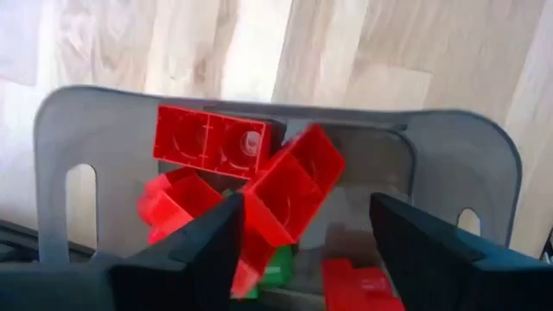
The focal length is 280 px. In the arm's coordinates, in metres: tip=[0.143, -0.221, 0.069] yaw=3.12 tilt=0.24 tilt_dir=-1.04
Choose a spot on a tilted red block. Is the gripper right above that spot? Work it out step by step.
Tilted red block: pixel (289, 190)
Going straight down, the gripper lands at: (306, 190)
Gap right in the image ≈ -0.008 m
Gap up in the image ≈ 0.001 m
Image right, in the arm's axes = (cos(yaw), sin(yaw)) = (cos(3.12), sin(3.12)) = (-1.000, 0.022)
Image up, in the arm's axes = (-sin(yaw), cos(yaw)) = (-0.022, -1.000)
Move = gap right · image right + gap up · image up = -0.008 · (-1.000, 0.022) + 0.001 · (-0.022, -1.000) = (0.008, -0.001) m
Target = tip + move = (0.143, -0.221) + (0.008, -0.001) = (0.151, -0.222) m
Distance to move = √(0.008² + (-0.001)²) = 0.008 m
Lined up (within 0.02 m)? 0.008 < 0.02, so yes
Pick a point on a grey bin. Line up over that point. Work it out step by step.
Grey bin: pixel (104, 112)
Going straight down, the gripper lands at: (306, 190)
Gap right in the image ≈ -0.117 m
Gap up in the image ≈ 0.038 m
Image right, in the arm's axes = (cos(yaw), sin(yaw)) = (cos(3.12), sin(3.12)) = (-1.000, 0.022)
Image up, in the arm's axes = (-sin(yaw), cos(yaw)) = (-0.022, -1.000)
Move = gap right · image right + gap up · image up = -0.117 · (-1.000, 0.022) + 0.038 · (-0.022, -1.000) = (0.116, -0.041) m
Target = tip + move = (0.143, -0.221) + (0.116, -0.041) = (0.259, -0.262) m
Distance to move = √(0.116² + (-0.041)²) = 0.123 m
Lined up before the move (within 0.02 m)? 0.123 ≥ 0.02, so no
